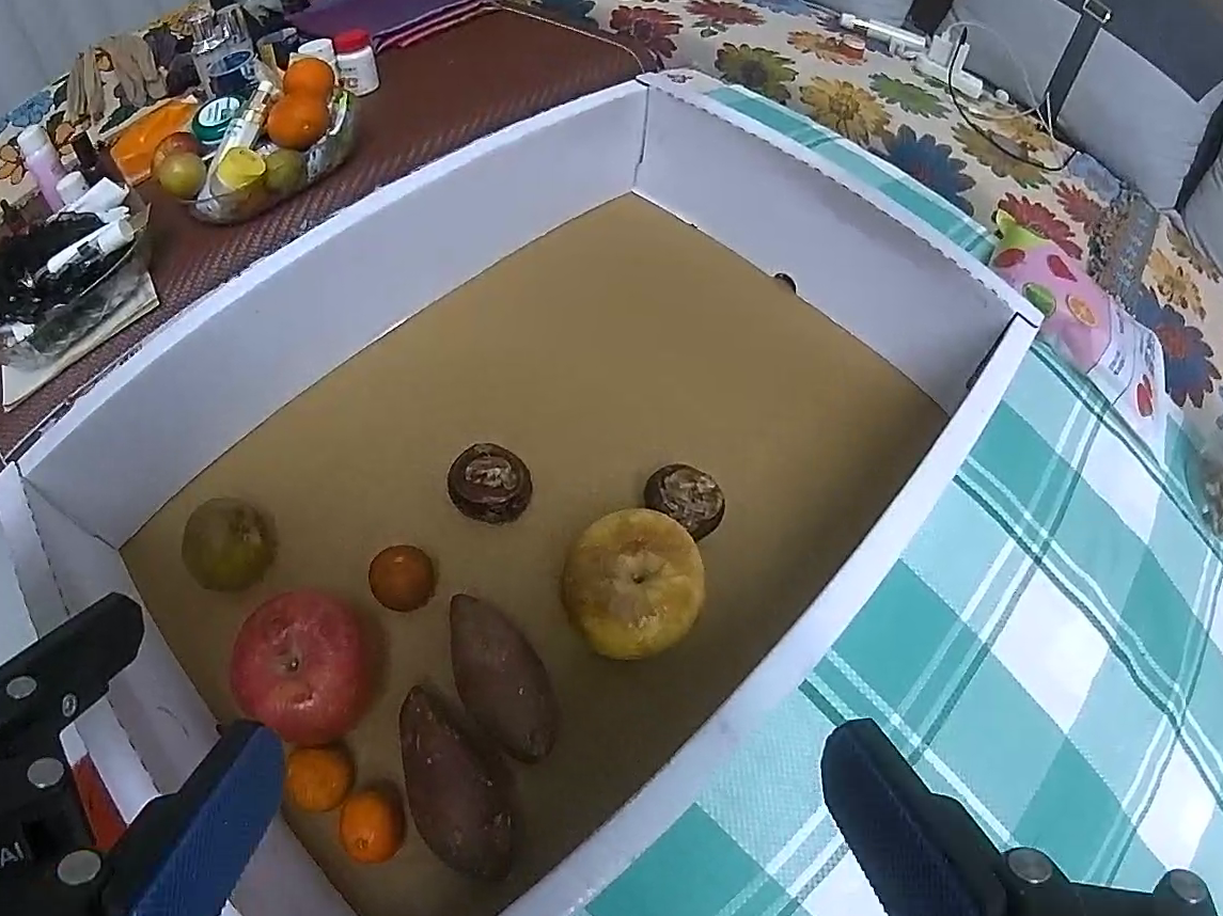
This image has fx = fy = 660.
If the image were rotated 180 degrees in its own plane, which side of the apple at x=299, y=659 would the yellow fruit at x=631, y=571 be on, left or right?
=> Left
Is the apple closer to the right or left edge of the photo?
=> Left
